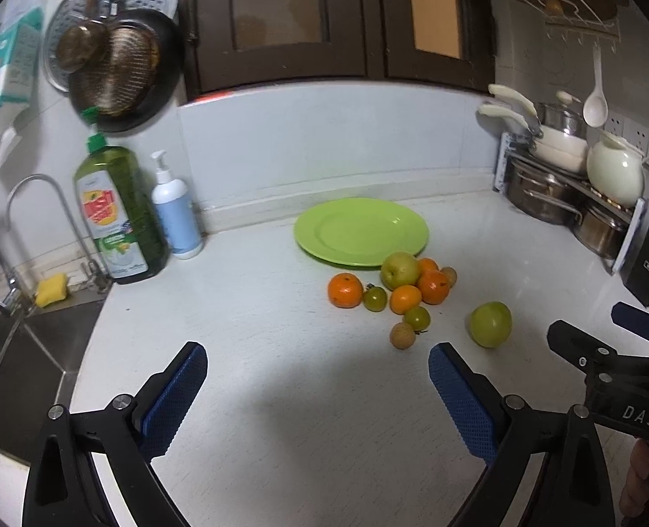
point (192, 64) observed depth:
36.5 centimeters.
sensor-to-point (209, 86) distance:
40.3 centimeters.
distance between point (306, 334) and point (181, 410):
21.9 centimeters.
